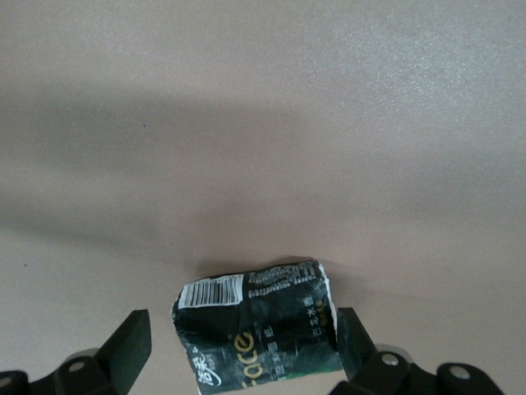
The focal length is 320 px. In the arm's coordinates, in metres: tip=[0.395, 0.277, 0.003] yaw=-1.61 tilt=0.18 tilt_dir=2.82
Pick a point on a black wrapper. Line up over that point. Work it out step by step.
Black wrapper: pixel (256, 323)
Going straight down, the gripper lands at: (244, 314)
Gap right in the picture ≈ 0.008 m
Gap up in the picture ≈ 0.014 m, after correcting for the viewing angle (in raw pixels, the point is below the landing spot)
Picture right, in the arm's axes = (cos(yaw), sin(yaw)) = (cos(-1.61), sin(-1.61)) = (-0.039, -0.999)
Picture up, in the arm's axes = (-sin(yaw), cos(yaw)) = (0.999, -0.039)
Move = gap right × picture right + gap up × picture up = 0.008 × (-0.039, -0.999) + 0.014 × (0.999, -0.039) = (0.014, -0.009) m
Goal = tip + move = (0.395, 0.277) + (0.014, -0.009) = (0.409, 0.268) m
Distance to move = √(0.014² + (-0.009)²) = 0.017 m
Lined up to begin with (within 0.02 m)? 0.017 < 0.02, so yes
